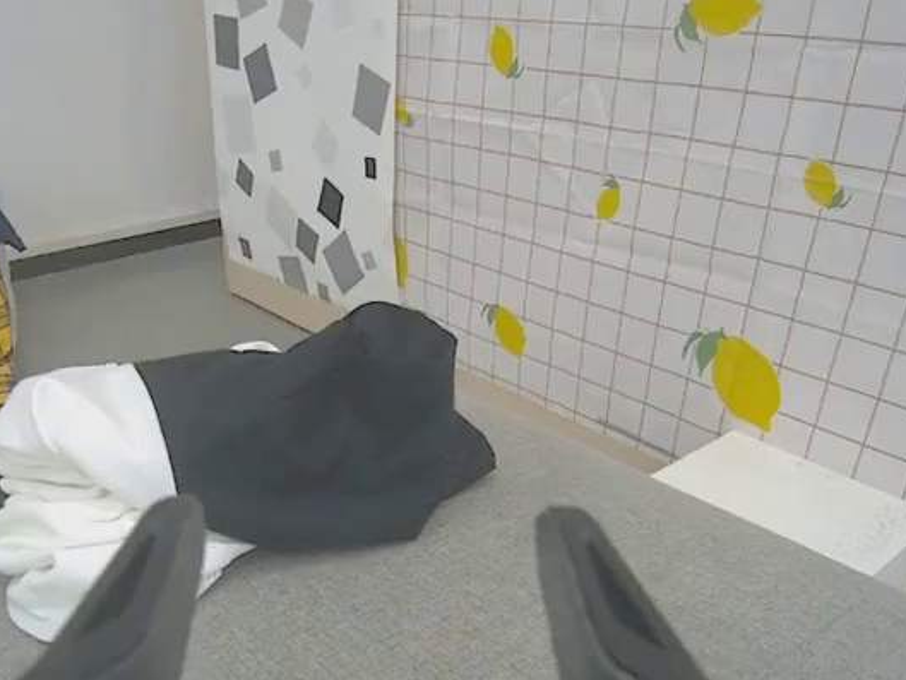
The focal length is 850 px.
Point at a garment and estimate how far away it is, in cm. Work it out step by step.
Location: (319, 439)
Edge pixels: (175, 477), (453, 404)
Apparent span = √((453 - 175)² + (477 - 404)²) = 287 px
Actual span ≈ 12.7 cm
Distance = focal length × actual span / apparent span = 850 × 12.7 / 287 = 37.6 cm
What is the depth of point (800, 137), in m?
0.750
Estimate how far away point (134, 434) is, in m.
0.347
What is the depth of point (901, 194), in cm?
70.0
